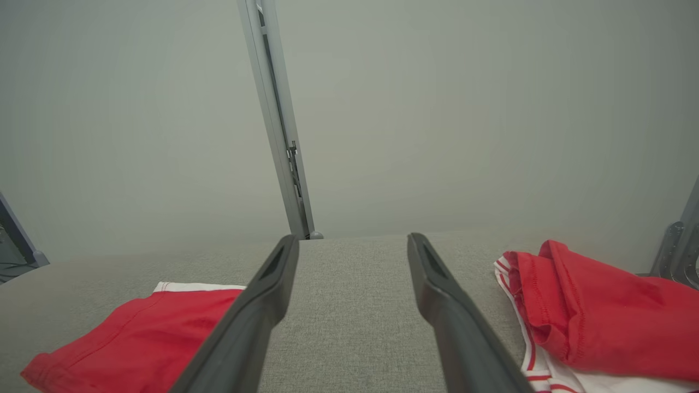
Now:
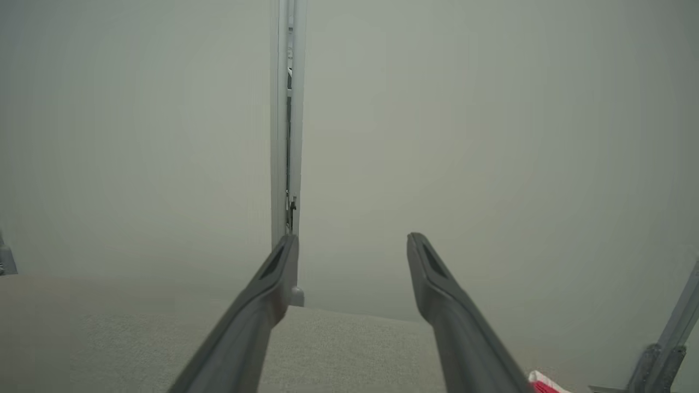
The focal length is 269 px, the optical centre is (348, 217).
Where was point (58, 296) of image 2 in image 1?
[98, 270]
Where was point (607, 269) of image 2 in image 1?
[618, 151]
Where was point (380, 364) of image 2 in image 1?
[406, 262]
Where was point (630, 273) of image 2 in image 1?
[642, 150]
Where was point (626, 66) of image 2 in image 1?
out of view
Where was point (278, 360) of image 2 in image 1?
[311, 274]
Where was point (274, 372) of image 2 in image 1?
[310, 283]
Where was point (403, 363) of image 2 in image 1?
hidden
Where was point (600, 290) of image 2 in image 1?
[614, 174]
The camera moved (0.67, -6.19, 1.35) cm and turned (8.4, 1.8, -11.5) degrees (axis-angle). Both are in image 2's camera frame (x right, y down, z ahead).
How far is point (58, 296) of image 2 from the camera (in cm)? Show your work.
Same point in image 1: (98, 270)
Lens distortion: too large to triangulate
Estimated depth ~ 42.0 cm
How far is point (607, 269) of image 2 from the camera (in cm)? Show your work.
Same point in image 1: (618, 151)
Lens distortion: too large to triangulate
Estimated depth ~ 62.2 cm
